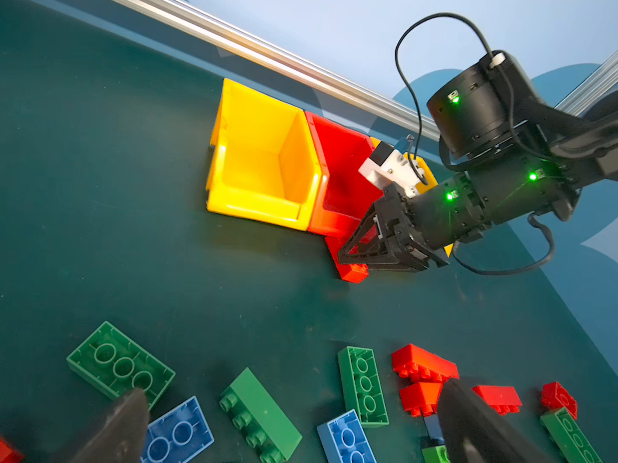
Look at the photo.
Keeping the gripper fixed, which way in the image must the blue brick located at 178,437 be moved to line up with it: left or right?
right
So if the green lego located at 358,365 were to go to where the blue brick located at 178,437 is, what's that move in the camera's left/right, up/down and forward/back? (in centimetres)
14.4 cm to the left, 0.3 cm down, 9.6 cm back
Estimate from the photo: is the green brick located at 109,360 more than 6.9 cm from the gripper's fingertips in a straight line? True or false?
true
